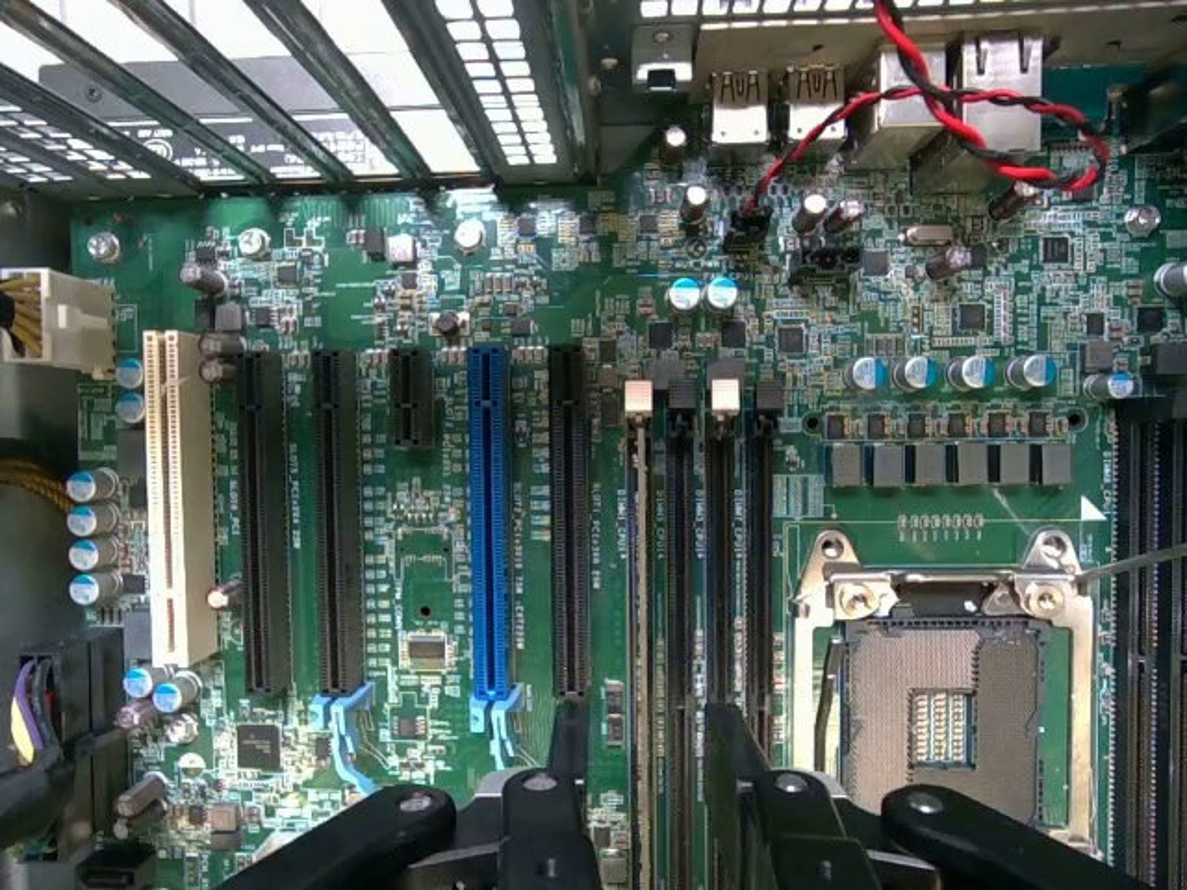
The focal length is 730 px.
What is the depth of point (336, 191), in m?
0.19
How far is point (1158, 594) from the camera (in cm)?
18.2
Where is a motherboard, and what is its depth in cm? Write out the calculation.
Pixel: (472, 458)
Endpoints: (119, 512), (1146, 509)
Size in pixels = sqrt((1146 - 119)^2 + (512 - 509)^2) = 1027 px
Real size ≈ 26.7 cm
Distance from the camera = focal length * real size / size in pixels = 730 * 26.7 / 1027 = 19.0 cm
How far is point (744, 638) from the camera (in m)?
0.19
